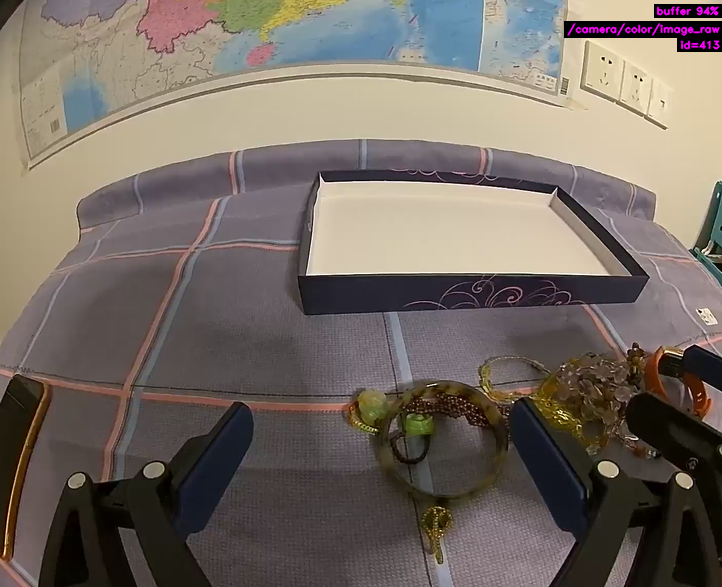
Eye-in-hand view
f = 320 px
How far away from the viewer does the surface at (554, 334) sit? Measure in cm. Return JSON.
{"result_cm": 19.1}

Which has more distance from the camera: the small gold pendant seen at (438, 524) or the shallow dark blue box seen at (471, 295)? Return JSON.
{"result": "shallow dark blue box"}

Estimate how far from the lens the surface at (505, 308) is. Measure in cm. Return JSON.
{"result_cm": 21.0}

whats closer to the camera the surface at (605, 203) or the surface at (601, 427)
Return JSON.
{"result": "surface at (601, 427)"}

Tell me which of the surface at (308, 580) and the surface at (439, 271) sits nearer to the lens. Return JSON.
{"result": "surface at (308, 580)"}

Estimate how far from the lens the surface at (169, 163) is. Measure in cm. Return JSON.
{"result_cm": 38.0}

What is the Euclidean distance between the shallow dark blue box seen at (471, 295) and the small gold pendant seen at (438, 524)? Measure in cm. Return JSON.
{"result_cm": 14.3}

